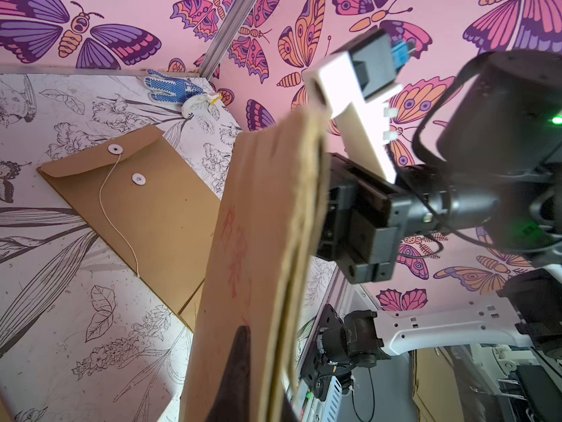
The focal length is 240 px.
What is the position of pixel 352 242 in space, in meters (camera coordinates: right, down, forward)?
(0.052, 0.022, 0.186)

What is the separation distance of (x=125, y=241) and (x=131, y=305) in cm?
9.3

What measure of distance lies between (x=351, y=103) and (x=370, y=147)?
0.103ft

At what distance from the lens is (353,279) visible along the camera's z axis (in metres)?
0.18

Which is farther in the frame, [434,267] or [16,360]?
[434,267]

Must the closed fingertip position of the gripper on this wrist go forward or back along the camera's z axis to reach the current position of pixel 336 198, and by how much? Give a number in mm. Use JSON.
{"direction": "forward", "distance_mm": 79}

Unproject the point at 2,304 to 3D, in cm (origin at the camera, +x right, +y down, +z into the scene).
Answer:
(-31.7, 10.0, 23.3)

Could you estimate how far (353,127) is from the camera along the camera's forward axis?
0.547 feet

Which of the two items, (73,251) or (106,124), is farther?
(106,124)

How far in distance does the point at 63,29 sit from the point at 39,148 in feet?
0.74

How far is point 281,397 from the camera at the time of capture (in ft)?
0.20

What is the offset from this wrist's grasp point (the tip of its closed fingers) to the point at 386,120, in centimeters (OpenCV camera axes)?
(8.0, -10.5, 7.0)

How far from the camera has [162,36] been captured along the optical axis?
54.5 cm

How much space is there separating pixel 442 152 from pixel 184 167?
0.46 meters

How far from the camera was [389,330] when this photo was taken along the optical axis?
1.524 ft

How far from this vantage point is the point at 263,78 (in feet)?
2.32

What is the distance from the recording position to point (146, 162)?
1.458 ft

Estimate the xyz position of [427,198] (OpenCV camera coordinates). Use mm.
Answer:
(110, -9, 195)

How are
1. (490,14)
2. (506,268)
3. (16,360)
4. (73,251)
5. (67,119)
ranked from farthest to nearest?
(506,268) > (490,14) > (67,119) > (73,251) > (16,360)

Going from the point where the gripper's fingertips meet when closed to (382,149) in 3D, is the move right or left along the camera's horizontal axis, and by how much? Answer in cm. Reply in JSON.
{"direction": "right", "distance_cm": 7.9}

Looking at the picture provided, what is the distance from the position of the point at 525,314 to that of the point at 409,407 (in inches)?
19.00

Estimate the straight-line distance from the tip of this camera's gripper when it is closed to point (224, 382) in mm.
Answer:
29

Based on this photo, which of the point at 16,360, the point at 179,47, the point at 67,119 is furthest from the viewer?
the point at 179,47

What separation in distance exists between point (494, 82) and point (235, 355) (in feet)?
0.67

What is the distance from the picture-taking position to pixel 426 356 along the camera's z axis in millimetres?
872

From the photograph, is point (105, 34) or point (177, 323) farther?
point (105, 34)

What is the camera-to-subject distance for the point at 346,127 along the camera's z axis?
17.3 centimetres
